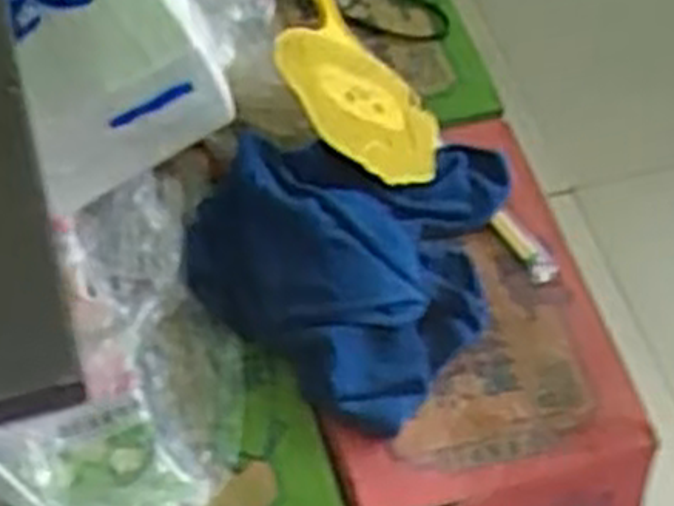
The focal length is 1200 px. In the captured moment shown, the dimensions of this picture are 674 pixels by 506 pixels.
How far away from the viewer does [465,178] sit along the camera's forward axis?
835 millimetres

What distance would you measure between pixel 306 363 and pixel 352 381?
33 millimetres

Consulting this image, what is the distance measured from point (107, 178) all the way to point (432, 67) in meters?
0.292

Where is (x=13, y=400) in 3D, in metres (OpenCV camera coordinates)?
(-0.110, 0.050, 0.410)

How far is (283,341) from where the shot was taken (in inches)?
29.63

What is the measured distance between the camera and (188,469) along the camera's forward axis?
702mm

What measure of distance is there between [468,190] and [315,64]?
0.453 feet

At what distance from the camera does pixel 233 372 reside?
29.45 inches

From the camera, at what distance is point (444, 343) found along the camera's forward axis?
2.526ft

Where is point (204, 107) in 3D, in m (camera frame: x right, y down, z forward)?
(-0.081, -0.089, 0.735)

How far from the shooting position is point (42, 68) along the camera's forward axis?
696 millimetres

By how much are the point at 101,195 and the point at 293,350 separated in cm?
15.4

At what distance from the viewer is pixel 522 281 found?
80.8 cm

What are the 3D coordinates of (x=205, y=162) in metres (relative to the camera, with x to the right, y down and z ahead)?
(-0.087, -0.060, 0.798)

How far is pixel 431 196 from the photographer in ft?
2.679

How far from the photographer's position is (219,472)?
71.6 centimetres

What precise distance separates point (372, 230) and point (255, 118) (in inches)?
4.36

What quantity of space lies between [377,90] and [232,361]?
22.4 centimetres
